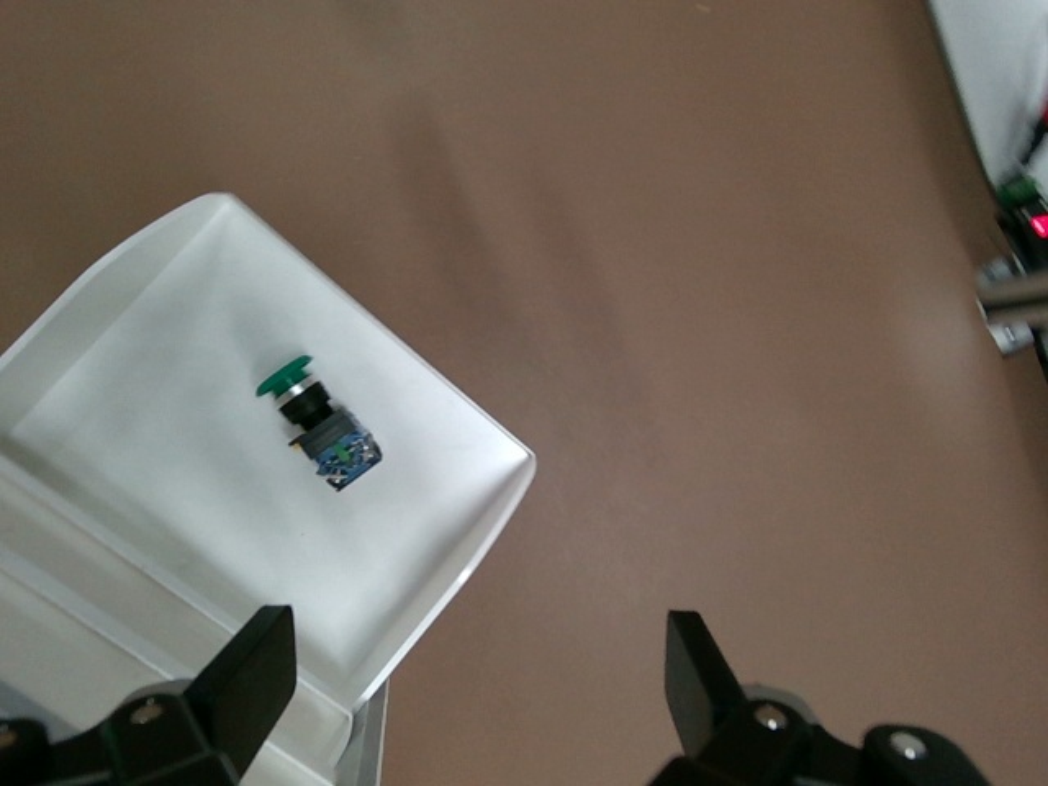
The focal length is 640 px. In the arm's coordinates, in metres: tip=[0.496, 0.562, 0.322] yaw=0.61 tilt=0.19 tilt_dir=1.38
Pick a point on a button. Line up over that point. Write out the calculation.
Button: pixel (315, 423)
Going straight down, the gripper lands at: (454, 494)
Gap right in the picture ≈ -0.083 m
Gap up in the picture ≈ 0.049 m
Picture right, in the arm's axes = (cos(yaw), sin(yaw)) = (cos(0.61), sin(0.61)) = (0.820, 0.573)
Picture up, in the arm's axes = (-sin(yaw), cos(yaw)) = (-0.573, 0.820)
Move = gap right × picture right + gap up × picture up = -0.083 × (0.820, 0.573) + 0.049 × (-0.573, 0.820) = (-0.096, -0.007) m
New position = tip + move = (0.496, 0.562) + (-0.096, -0.007) = (0.400, 0.555) m
Length of the move = √((-0.096)² + (-0.007)²) = 0.096 m
Lined up before the move (within 0.02 m)? 0.096 ≥ 0.02, so no
